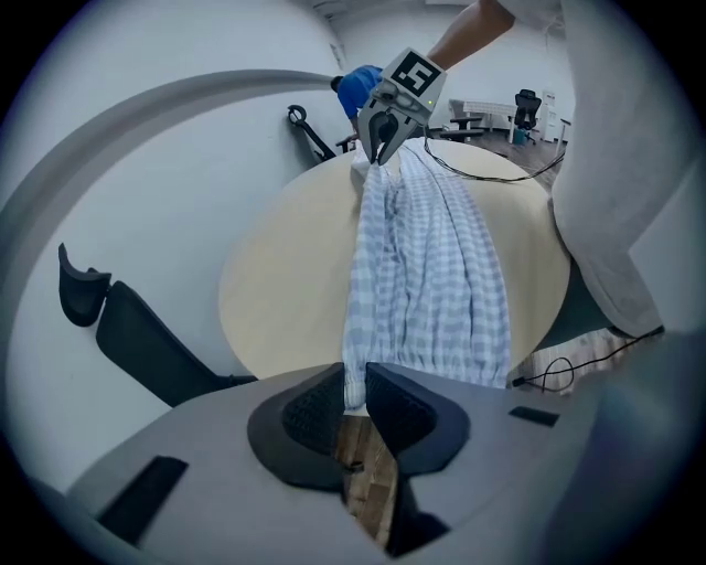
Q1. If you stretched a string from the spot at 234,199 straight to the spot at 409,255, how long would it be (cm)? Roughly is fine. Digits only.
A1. 101

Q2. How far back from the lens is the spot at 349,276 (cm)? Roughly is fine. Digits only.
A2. 28

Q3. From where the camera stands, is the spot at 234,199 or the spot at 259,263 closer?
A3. spot at 259,263

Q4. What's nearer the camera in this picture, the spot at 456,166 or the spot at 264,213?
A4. spot at 456,166

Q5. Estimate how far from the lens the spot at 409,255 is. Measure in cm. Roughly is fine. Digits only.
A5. 26

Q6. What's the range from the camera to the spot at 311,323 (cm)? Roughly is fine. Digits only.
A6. 25

